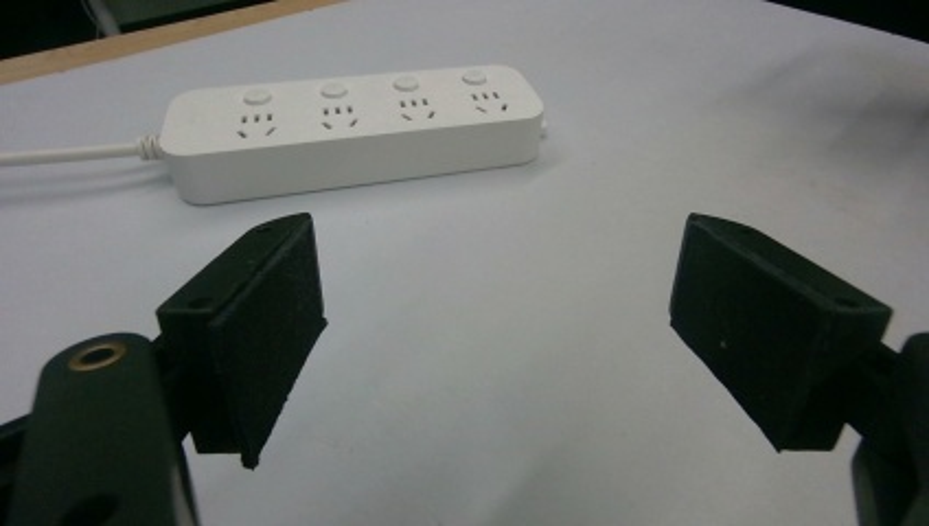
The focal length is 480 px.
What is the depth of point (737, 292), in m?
0.086
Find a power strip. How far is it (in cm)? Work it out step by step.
Location: (268, 139)
Opposite edges: (163, 151), (542, 109)
Size in pixels = √((542 − 163)² + (151 − 109)²) = 381 px
True size ≈ 19.8 cm
Distance = focal length × true size ÷ size in pixels = 480 × 19.8 ÷ 381 = 24.9 cm
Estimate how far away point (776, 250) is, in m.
0.086
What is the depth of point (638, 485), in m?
0.160
